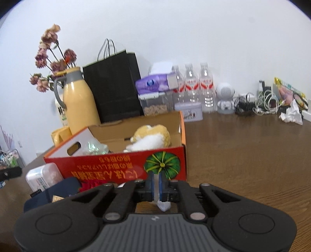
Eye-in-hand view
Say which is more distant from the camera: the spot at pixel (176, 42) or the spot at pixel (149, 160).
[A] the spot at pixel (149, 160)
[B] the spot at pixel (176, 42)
[B] the spot at pixel (176, 42)

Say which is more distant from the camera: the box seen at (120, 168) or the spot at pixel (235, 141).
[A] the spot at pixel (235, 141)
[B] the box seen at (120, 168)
[A] the spot at pixel (235, 141)

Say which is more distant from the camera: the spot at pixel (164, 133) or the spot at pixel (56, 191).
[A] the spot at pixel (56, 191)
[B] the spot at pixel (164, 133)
[B] the spot at pixel (164, 133)

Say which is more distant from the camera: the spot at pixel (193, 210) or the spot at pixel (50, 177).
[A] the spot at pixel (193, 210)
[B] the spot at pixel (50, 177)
[B] the spot at pixel (50, 177)

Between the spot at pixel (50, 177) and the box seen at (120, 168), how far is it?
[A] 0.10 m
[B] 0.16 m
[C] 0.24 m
[B] 0.16 m

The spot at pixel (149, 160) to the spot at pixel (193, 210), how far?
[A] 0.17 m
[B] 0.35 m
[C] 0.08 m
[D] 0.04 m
[A] 0.17 m

